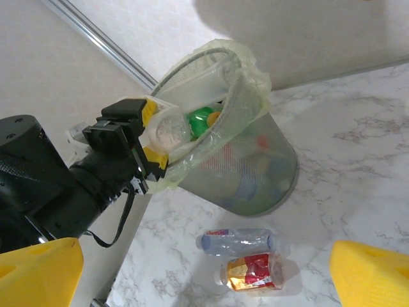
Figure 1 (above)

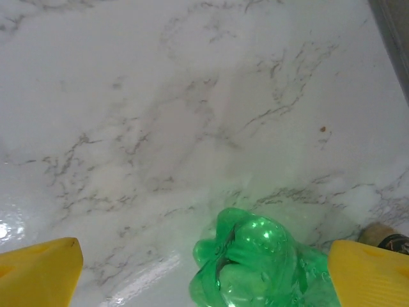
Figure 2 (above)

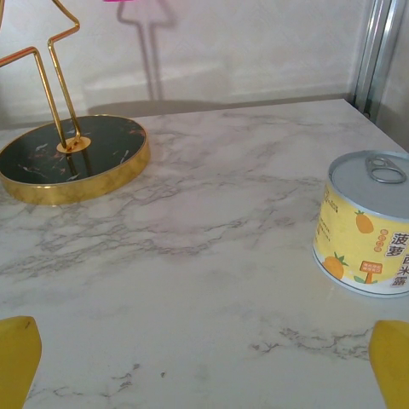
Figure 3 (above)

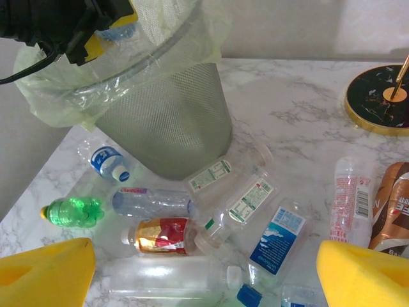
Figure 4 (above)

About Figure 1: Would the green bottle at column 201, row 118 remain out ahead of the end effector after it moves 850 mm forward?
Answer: No.
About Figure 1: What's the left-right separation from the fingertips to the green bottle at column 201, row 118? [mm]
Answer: left 10
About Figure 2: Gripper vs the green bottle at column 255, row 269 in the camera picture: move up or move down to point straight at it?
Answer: down
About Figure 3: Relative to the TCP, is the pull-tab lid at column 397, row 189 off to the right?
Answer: Yes.
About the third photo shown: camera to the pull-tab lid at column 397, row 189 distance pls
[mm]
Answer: 194
